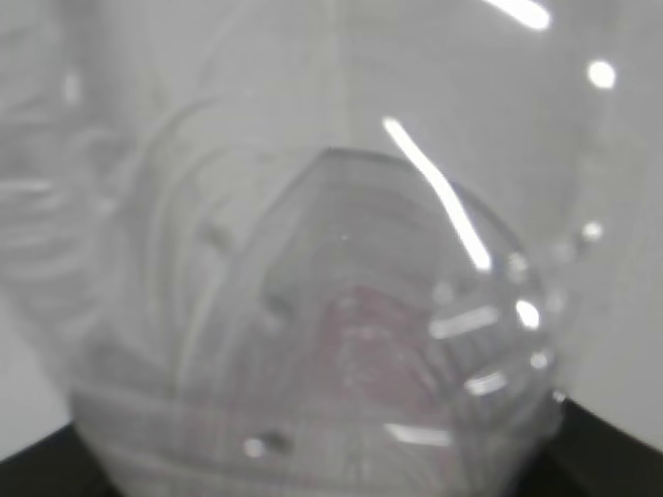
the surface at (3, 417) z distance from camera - 309 millimetres.
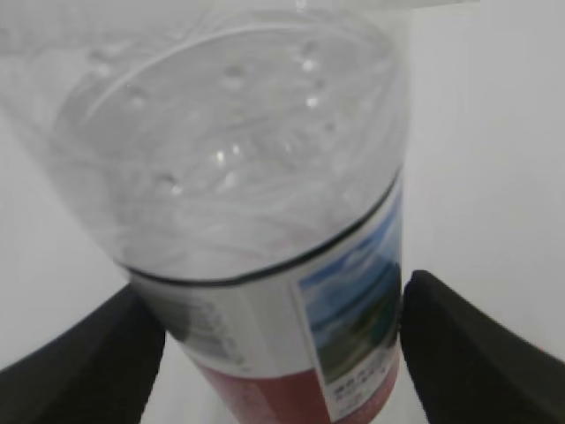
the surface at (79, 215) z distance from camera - 263 millimetres.
